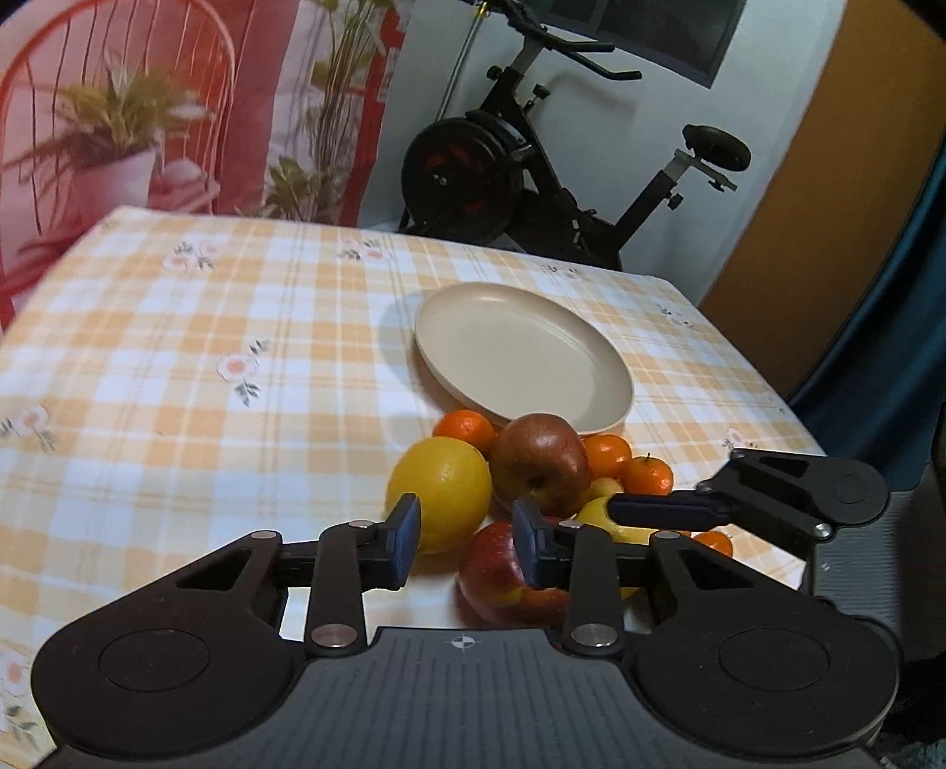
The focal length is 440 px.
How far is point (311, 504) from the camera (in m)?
0.24
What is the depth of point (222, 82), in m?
0.47
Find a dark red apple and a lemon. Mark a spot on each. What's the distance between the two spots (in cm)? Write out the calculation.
Dark red apple: at (537, 458), depth ≈ 23.6 cm
Lemon: at (444, 471), depth ≈ 21.5 cm
Difference across the image ≈ 4.9 cm
Depth difference = 23.6 - 21.5 = 2.1 cm
Total distance = √(difference across the image² + depth difference²) = √(4.9² + 2.1²) = 5.3 cm
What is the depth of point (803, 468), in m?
0.16
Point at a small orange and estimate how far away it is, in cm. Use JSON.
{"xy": [609, 452], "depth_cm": 29.4}
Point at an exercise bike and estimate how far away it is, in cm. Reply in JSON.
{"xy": [465, 190], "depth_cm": 137.0}
